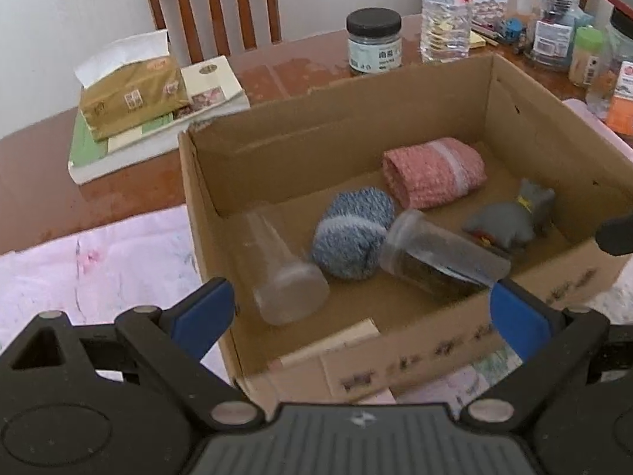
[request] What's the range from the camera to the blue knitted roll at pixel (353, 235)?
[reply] 0.32 m
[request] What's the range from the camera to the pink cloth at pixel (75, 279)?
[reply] 0.33 m
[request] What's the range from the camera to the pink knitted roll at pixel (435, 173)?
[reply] 0.38 m
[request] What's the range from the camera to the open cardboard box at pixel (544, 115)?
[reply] 0.34 m
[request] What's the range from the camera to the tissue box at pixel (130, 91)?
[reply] 0.44 m
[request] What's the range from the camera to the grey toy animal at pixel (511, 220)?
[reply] 0.32 m
